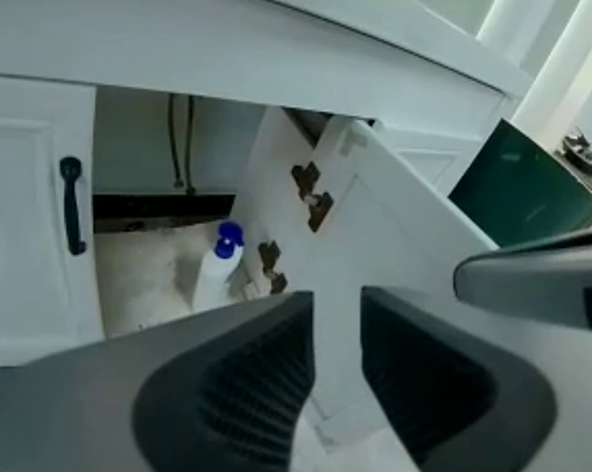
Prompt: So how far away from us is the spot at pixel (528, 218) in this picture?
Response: Depth: 72.9 centimeters.

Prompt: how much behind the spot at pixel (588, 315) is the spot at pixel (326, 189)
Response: By about 32.0 centimeters.

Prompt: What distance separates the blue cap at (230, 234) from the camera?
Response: 48.8 centimeters or so.

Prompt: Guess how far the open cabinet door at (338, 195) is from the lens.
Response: It's roughly 38.9 centimeters from the lens.

